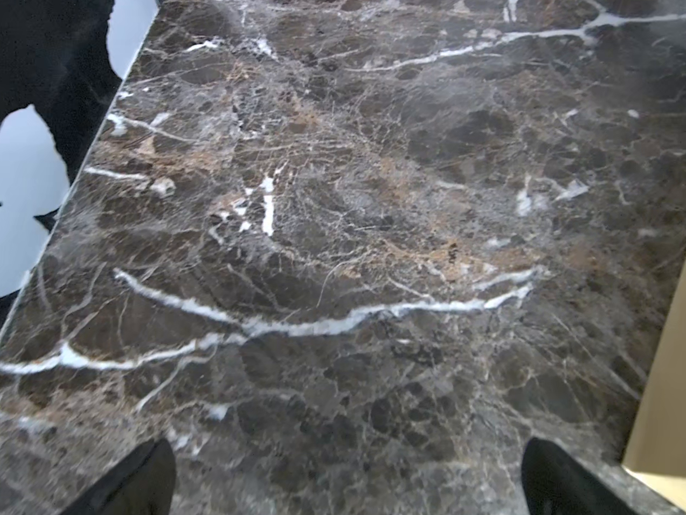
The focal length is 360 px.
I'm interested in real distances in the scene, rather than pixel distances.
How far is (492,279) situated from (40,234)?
319 millimetres

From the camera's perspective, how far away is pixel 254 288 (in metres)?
0.199

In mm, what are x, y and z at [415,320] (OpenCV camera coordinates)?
(37, 30, 184)

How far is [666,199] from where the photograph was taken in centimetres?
19.7

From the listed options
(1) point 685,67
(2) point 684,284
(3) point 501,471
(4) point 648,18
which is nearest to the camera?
(3) point 501,471

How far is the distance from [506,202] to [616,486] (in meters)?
0.132

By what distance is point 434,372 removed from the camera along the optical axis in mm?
173

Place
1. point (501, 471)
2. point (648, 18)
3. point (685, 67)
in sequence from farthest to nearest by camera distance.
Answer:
1. point (648, 18)
2. point (685, 67)
3. point (501, 471)

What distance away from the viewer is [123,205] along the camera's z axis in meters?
0.231

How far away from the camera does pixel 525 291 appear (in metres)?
0.184

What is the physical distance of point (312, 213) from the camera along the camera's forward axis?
21.5 centimetres

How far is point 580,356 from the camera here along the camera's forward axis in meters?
0.169

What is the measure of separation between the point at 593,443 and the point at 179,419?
18.6 centimetres

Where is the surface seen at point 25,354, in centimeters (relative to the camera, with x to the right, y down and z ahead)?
(-17.0, 4.8, 19.6)

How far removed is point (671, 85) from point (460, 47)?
0.136 m

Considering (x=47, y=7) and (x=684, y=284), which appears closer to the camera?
(x=684, y=284)

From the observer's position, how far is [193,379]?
18.2cm

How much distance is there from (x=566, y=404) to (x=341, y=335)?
10.6 cm

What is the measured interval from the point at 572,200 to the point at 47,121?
1.209 ft

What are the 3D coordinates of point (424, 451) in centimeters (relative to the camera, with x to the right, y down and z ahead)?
(3.6, 8.0, 16.0)

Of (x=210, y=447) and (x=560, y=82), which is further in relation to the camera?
(x=560, y=82)

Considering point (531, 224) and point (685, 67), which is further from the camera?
point (685, 67)

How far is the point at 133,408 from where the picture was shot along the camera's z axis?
7.06 inches
